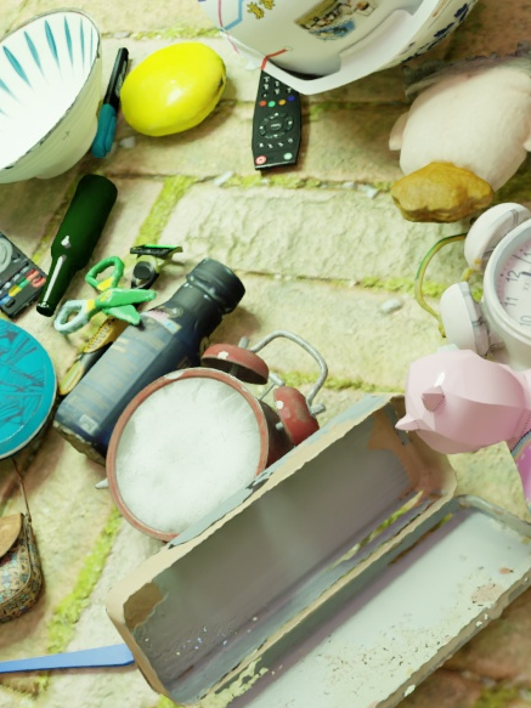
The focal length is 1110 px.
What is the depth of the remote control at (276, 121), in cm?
88.5
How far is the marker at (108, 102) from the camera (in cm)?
95.3
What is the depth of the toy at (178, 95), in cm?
92.1
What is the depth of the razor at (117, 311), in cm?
81.4
